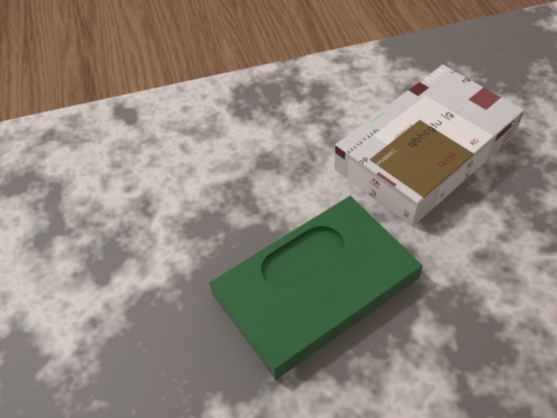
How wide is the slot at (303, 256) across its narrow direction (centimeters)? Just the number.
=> 3.2
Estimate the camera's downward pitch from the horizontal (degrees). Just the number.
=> 53
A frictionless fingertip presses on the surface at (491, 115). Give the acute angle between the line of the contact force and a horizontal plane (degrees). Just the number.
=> 90
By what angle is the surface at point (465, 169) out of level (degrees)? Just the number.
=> 90
